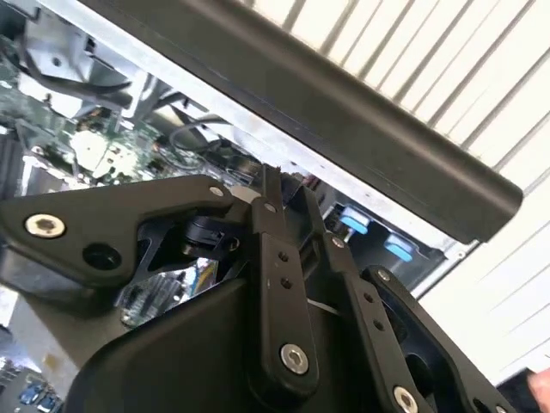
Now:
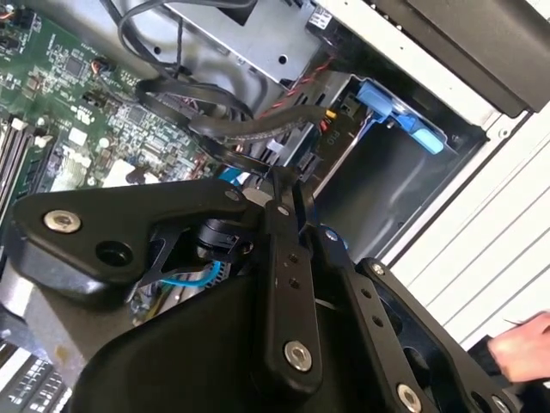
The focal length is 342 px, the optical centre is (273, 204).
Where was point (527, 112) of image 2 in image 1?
[477, 241]
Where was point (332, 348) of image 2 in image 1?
on the gripper
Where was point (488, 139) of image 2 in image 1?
[447, 258]
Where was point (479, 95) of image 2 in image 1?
[435, 228]
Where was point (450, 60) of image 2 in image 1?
[407, 204]
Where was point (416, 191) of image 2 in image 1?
[400, 278]
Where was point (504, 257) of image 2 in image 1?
[526, 307]
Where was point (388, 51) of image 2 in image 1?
[356, 197]
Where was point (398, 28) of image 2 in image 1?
[363, 182]
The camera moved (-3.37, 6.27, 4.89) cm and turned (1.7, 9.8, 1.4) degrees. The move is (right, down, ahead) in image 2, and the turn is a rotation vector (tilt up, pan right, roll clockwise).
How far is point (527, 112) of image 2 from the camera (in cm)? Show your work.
Same point in image 1: (477, 241)
Lens distortion: small
Without the rotation = (477, 241) rotated by (-1.7, -9.8, -1.4) degrees = (406, 244)
Disparity in y = 244 - 112 = 132 px
Pixels from centre = 244 - 204 = 40 px
Depth = (focal length * move down - pixels from centre * move ahead) / disparity = (342 * 6.27 - 40 * 4.89) / 132 = (2144.34 - 195.6) / 132 = 1948.74 / 132 = 14.8 cm
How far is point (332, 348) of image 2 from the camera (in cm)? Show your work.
Same point in image 1: it moves with the camera, so can't triangulate
Estimated depth ~ 8.1 cm
